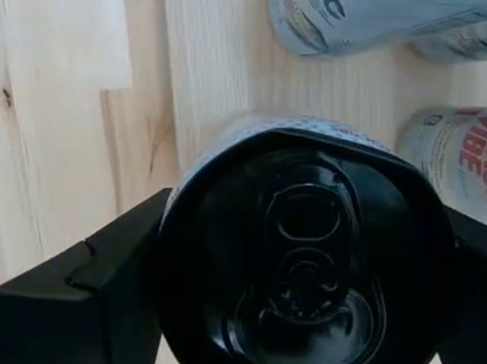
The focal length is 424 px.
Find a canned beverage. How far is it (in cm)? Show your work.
Location: (304, 244)
Edges: (159, 247), (453, 247)
Size in pixels = 453 - 159 = 294 px
True size ≈ 5.5 cm
Distance from the camera = focal length × true size / size in pixels = 424 × 5.5 / 294 = 7.9 cm
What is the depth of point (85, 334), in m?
0.057
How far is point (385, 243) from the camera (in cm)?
7.9
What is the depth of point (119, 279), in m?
0.067
